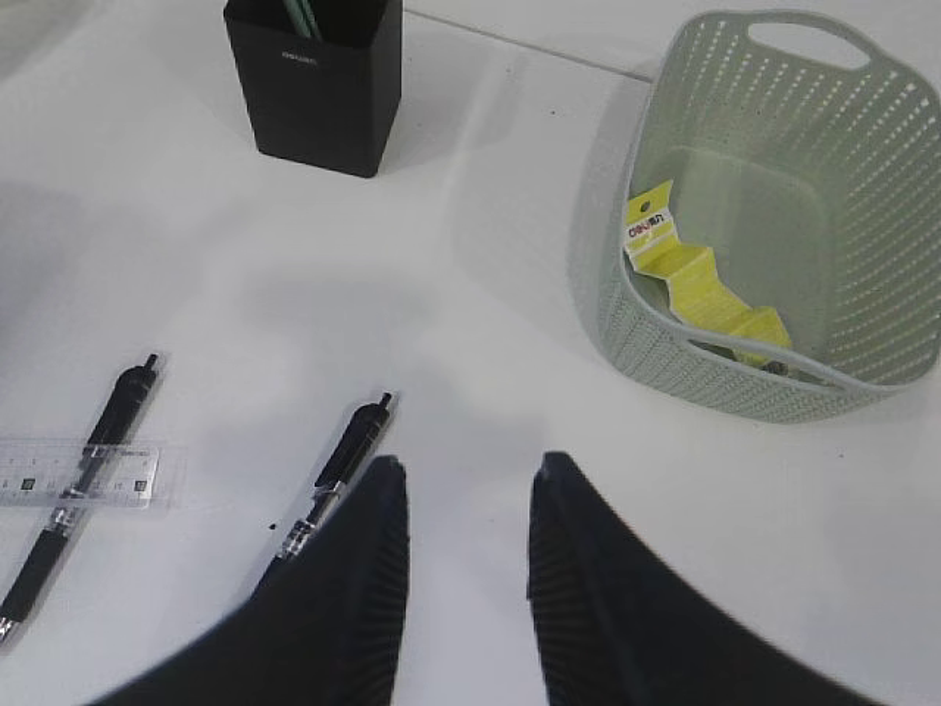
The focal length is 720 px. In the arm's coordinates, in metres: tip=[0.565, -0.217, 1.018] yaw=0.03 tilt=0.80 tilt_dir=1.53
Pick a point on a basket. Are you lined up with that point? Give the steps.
Basket: pixel (802, 162)
Where the gripper would land if it went straight down: (423, 559)
Error right in the image: about 0.235 m
Error up in the image: about 0.236 m
Image right, in the arm's axes = (cos(yaw), sin(yaw)) = (cos(0.03), sin(0.03)) = (1.000, 0.030)
Image up, in the arm's axes = (-sin(yaw), cos(yaw)) = (-0.030, 1.000)
Move = error right * image right + error up * image up = 0.235 * (1.000, 0.030) + 0.236 * (-0.030, 1.000) = (0.228, 0.243) m
Goal = tip + move = (0.565, -0.217) + (0.228, 0.243) = (0.793, 0.026) m
Length of the move = sqrt(0.228^2 + 0.243^2) = 0.333 m
Lined up (within 0.02 m)? 0.333 >= 0.02, so no
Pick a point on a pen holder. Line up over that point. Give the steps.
Pen holder: pixel (321, 99)
Where the gripper would land if it went straight down: (423, 559)
Error right in the image: about -0.057 m
Error up in the image: about 0.232 m
Image right, in the arm's axes = (cos(yaw), sin(yaw)) = (cos(0.03), sin(0.03)) = (1.000, 0.030)
Image up, in the arm's axes = (-sin(yaw), cos(yaw)) = (-0.030, 1.000)
Move = error right * image right + error up * image up = -0.057 * (1.000, 0.030) + 0.232 * (-0.030, 1.000) = (-0.064, 0.230) m
Goal = tip + move = (0.565, -0.217) + (-0.064, 0.230) = (0.501, 0.013) m
Length of the move = sqrt((-0.064)^2 + 0.230^2) = 0.239 m
Lined up before the move (within 0.02 m)? 0.239 >= 0.02, so no
